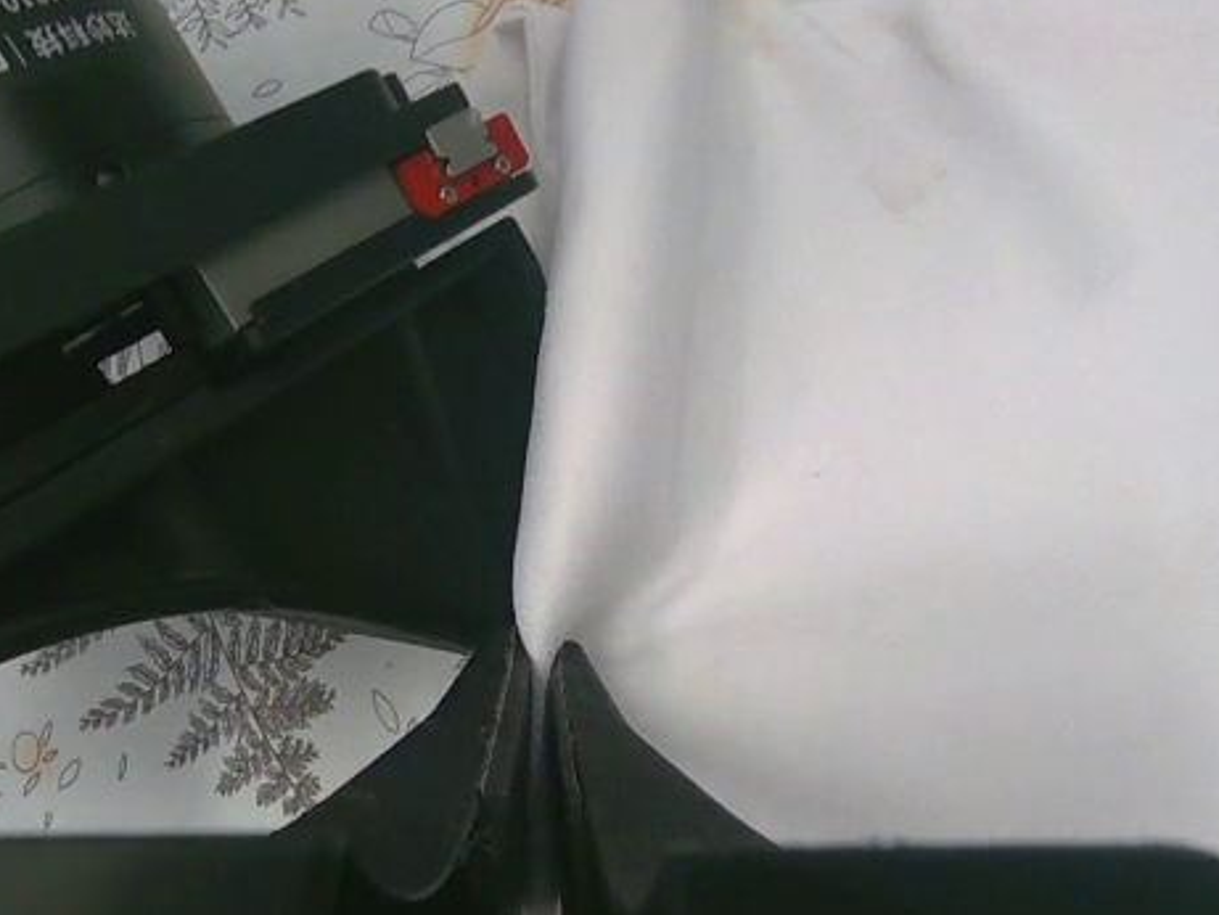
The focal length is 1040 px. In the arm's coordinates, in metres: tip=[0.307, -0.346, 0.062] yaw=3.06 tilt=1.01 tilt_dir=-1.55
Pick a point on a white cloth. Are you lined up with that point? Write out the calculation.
White cloth: at (969, 509)
Spot straight below the gripper: (569, 660)
Offset right in the image ≈ 0.068 m
Offset up in the image ≈ 0.025 m
Image right, in the arm's axes = (cos(yaw), sin(yaw)) = (cos(3.06), sin(3.06)) = (-0.997, 0.082)
Image up, in the arm's axes = (-sin(yaw), cos(yaw)) = (-0.082, -0.997)
Move = offset right × image right + offset up × image up = 0.068 × (-0.997, 0.082) + 0.025 × (-0.082, -0.997) = (-0.070, -0.019) m
Goal = tip + move = (0.307, -0.346) + (-0.070, -0.019) = (0.237, -0.365) m
Length of the move = √((-0.070)² + (-0.019)²) = 0.073 m
Lined up (within 0.02 m)? 0.073 ≥ 0.02, so no
